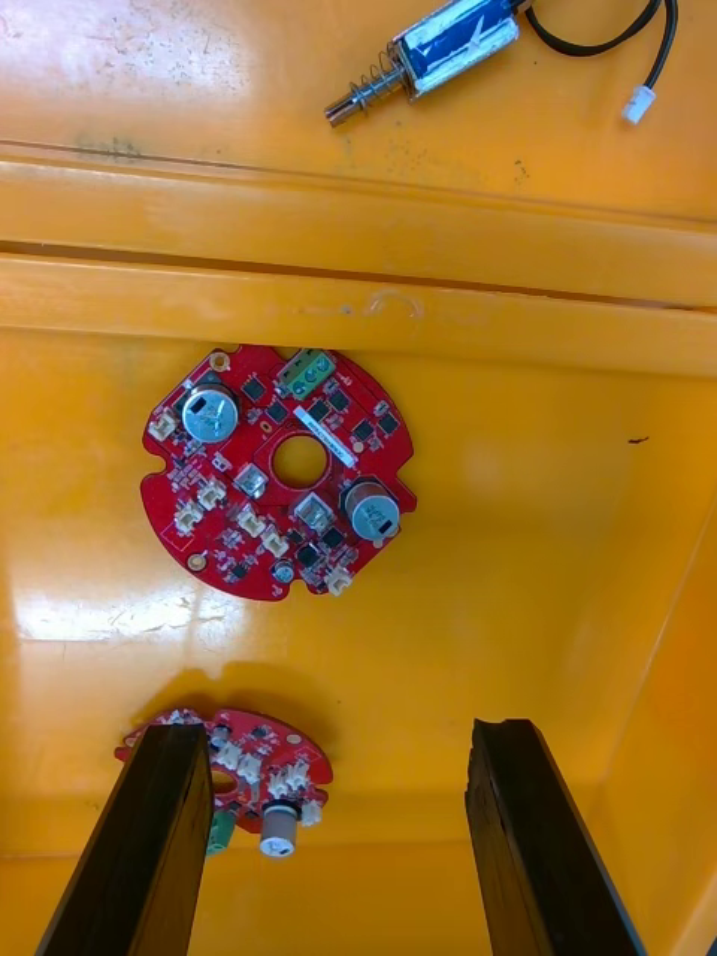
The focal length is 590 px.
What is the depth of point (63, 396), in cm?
19.2
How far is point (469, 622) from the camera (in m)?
0.25
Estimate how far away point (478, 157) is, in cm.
17.3
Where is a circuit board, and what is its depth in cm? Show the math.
Pixel: (220, 499)
Opposite edges: (272, 600), (285, 361)
Span in pixels = √((285 − 272)² + (600 − 361)²) = 239 px
Real span ≈ 8.5 cm
Depth = focal length × real span ÷ span in pixels = 590 × 8.5 ÷ 239 = 21.0 cm
